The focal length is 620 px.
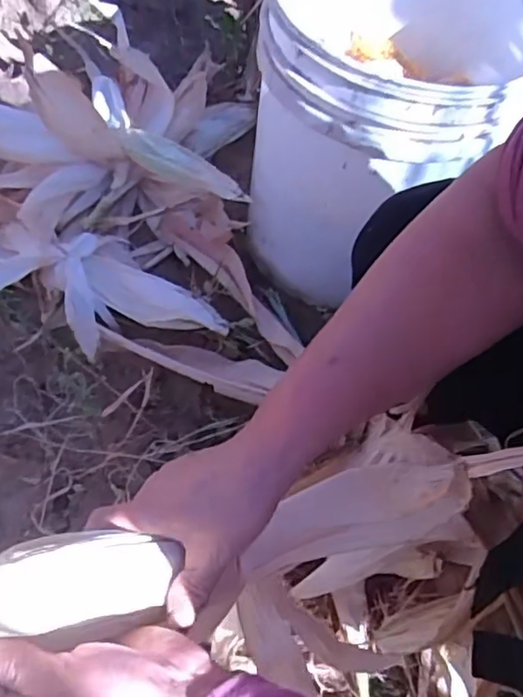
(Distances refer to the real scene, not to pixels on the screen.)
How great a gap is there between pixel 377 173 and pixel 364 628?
19.58 inches

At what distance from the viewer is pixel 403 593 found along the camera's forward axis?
26.94 inches

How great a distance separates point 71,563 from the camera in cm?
33.0

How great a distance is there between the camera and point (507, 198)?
34.0 centimetres

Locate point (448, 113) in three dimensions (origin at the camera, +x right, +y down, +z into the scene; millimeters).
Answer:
(175, -221, 588)

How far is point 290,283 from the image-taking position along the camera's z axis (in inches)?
34.36

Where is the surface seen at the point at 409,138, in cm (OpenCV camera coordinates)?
(14.3, -20.5, 60.9)

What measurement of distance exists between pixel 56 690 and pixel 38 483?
1.763 ft

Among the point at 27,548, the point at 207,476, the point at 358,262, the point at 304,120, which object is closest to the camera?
the point at 27,548

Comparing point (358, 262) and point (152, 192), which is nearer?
point (358, 262)

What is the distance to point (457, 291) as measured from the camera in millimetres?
373

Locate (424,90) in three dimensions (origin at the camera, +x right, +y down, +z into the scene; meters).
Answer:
(0.148, -0.235, 0.568)

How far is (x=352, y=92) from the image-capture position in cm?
58.4

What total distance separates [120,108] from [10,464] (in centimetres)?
53.6

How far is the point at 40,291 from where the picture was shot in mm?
847

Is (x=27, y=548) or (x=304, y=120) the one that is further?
(x=304, y=120)

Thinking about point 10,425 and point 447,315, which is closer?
point 447,315

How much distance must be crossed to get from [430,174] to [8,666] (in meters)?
0.565

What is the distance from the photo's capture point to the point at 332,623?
70.2 centimetres

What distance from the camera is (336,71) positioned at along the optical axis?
0.572 meters

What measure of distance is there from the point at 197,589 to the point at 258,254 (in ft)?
1.958

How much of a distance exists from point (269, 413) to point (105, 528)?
0.401 feet

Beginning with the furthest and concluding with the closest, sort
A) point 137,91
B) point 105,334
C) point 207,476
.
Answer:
point 137,91
point 105,334
point 207,476
